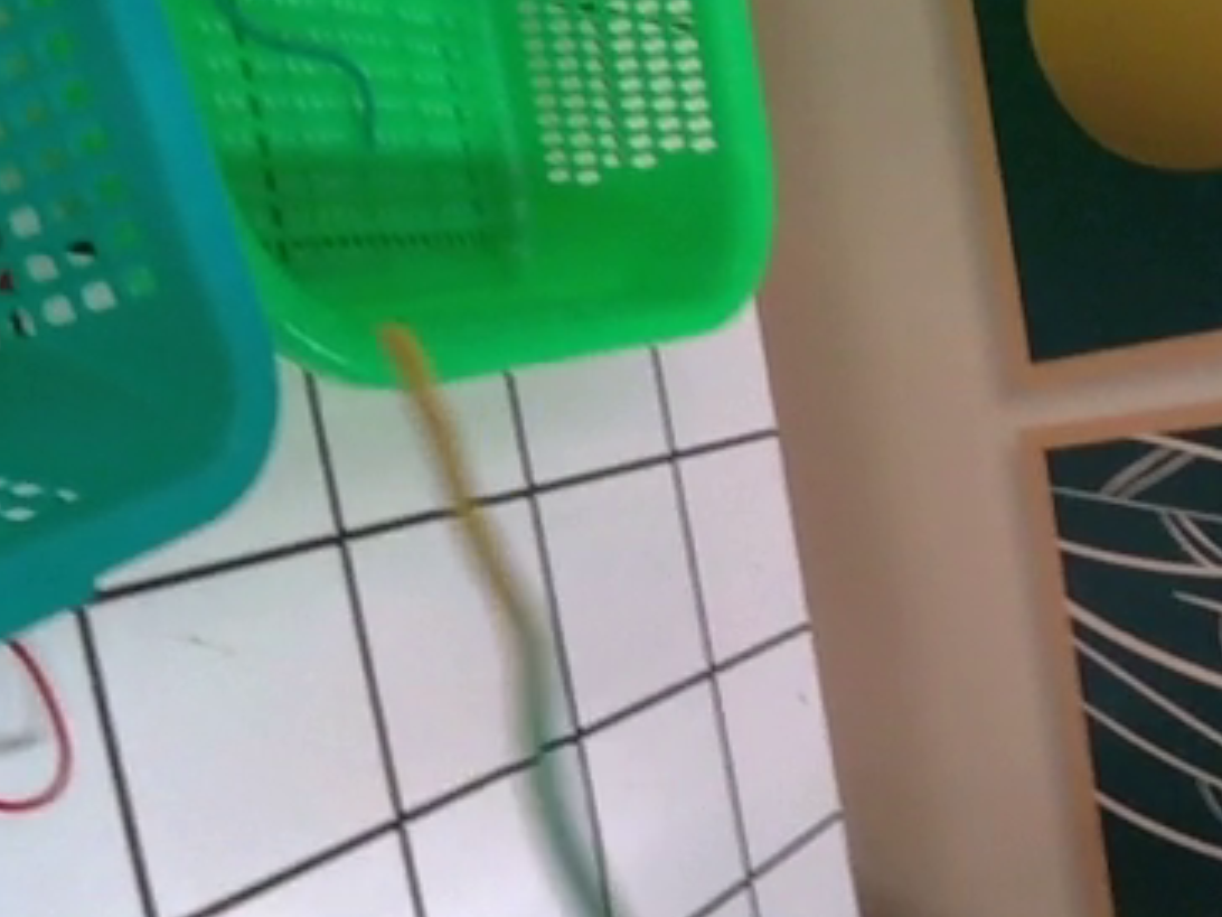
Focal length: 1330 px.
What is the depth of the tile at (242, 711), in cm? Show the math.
Actual span ~ 9.3 cm
Edge pixels: (211, 579), (279, 867)
Apparent span = sqrt((279 - 211)**2 + (867 - 579)**2) = 296 px
Depth = focal length * actual span / apparent span = 1330 * 9.3 / 296 = 41.8 cm
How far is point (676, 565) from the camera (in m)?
0.60
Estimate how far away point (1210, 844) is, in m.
0.64
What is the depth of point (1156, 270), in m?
0.60
